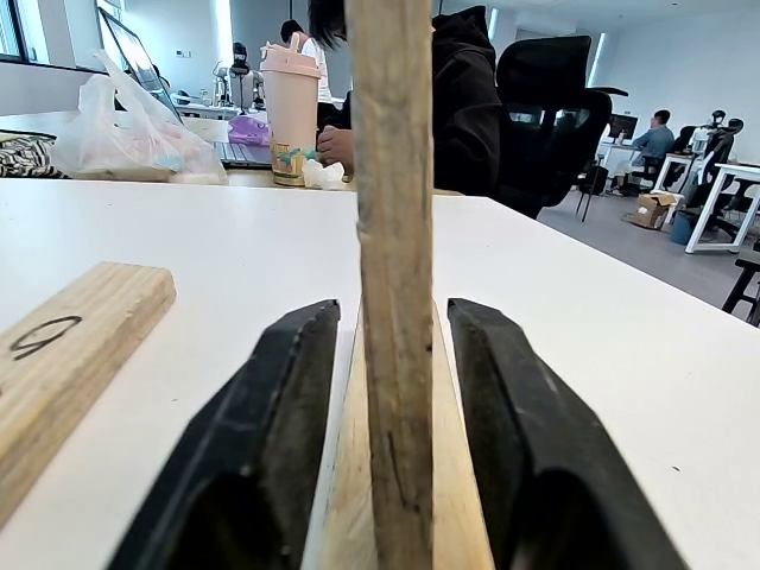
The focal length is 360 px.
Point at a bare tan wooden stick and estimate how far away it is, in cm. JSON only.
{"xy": [388, 30], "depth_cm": 5.3}
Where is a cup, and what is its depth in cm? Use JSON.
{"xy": [291, 74], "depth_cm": 57.2}
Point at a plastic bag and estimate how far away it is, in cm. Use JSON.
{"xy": [149, 147], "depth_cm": 47.0}
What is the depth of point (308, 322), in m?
0.076
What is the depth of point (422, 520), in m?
0.065
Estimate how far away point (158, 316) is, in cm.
19.4
